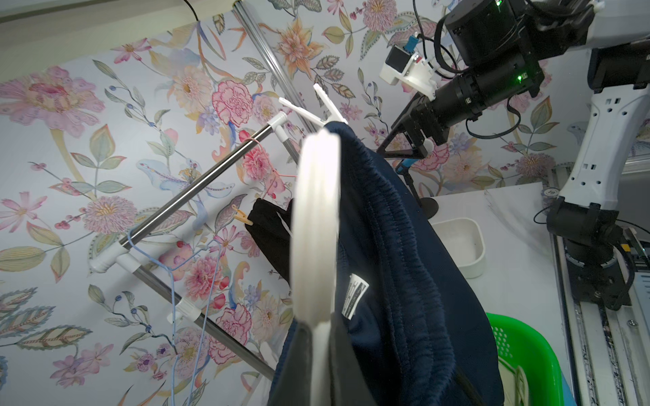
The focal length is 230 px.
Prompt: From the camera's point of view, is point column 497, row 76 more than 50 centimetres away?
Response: nope

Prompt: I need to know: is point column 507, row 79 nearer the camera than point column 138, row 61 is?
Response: yep

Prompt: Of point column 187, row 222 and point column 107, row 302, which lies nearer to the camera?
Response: point column 107, row 302

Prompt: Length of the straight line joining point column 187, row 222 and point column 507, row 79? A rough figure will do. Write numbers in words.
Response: seventy-eight centimetres

